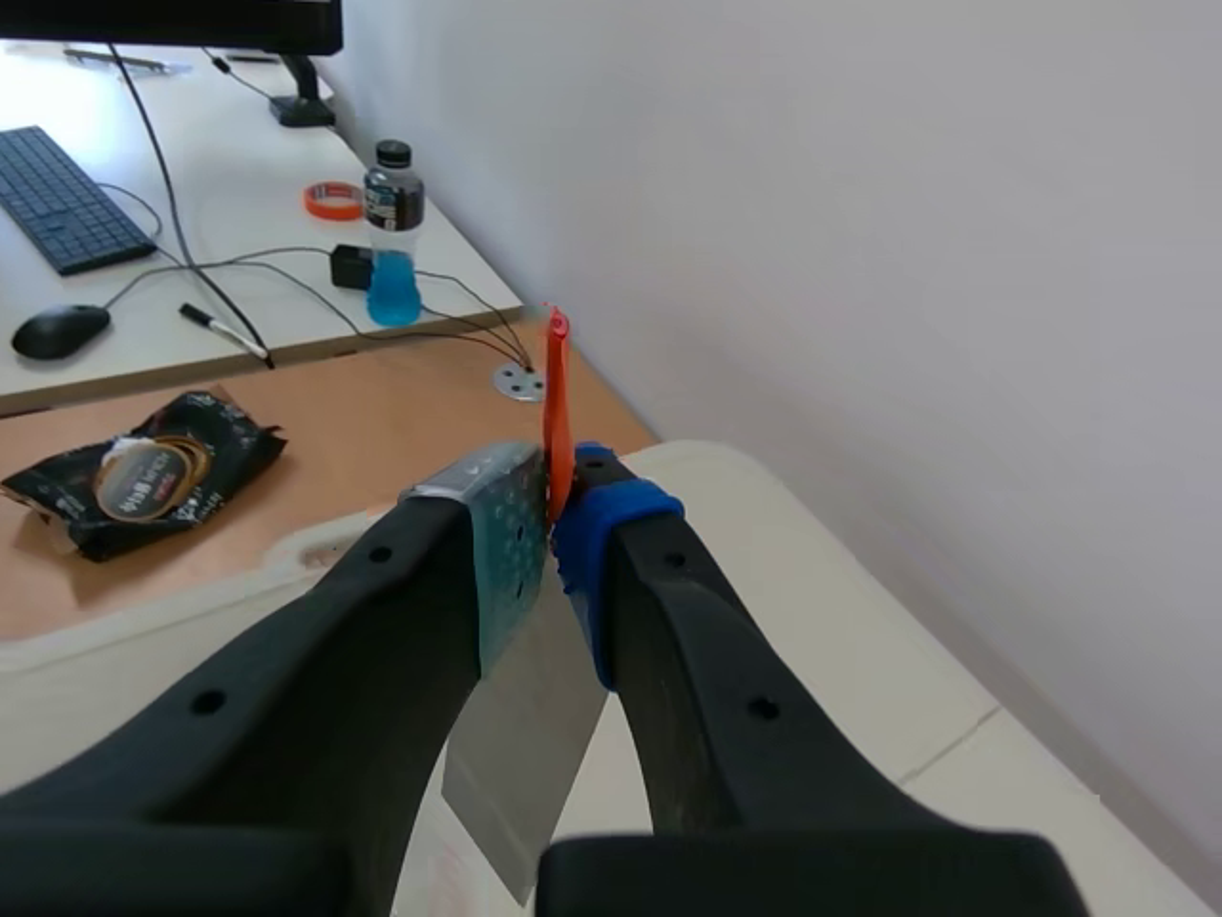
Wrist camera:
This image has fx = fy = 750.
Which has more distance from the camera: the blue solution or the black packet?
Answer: the blue solution
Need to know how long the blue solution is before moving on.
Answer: 9 cm
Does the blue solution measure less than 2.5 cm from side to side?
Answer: no
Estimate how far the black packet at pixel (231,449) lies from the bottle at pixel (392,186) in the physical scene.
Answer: 34 cm
